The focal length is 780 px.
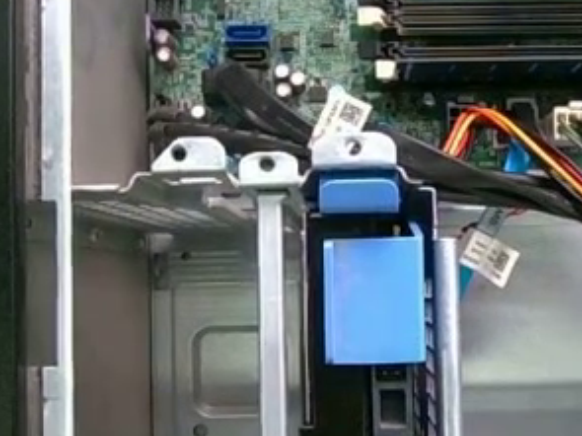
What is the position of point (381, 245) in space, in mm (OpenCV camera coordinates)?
(19, 6, 161)

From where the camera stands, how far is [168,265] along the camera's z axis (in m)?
0.320

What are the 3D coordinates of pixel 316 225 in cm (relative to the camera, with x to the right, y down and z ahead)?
(0.6, 0.2, 16.6)

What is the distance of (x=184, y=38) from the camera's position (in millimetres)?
311

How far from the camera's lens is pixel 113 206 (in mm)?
207

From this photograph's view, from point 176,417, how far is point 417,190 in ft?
0.601

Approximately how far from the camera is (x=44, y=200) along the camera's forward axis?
0.155 metres

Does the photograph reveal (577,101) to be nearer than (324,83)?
Yes

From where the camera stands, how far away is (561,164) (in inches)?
9.73

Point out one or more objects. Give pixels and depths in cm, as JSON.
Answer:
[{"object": "disk", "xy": [371, 415], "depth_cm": 16.3}]

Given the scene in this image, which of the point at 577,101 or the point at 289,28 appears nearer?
the point at 577,101

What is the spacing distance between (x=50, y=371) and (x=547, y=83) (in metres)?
0.217

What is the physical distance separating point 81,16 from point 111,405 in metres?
0.120

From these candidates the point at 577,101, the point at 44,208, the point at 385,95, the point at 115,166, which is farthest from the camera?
the point at 385,95

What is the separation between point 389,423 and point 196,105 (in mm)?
177

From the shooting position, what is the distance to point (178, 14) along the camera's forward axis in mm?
307

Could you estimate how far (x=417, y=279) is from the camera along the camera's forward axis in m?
0.160

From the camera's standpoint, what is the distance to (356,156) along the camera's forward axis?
16.1 centimetres
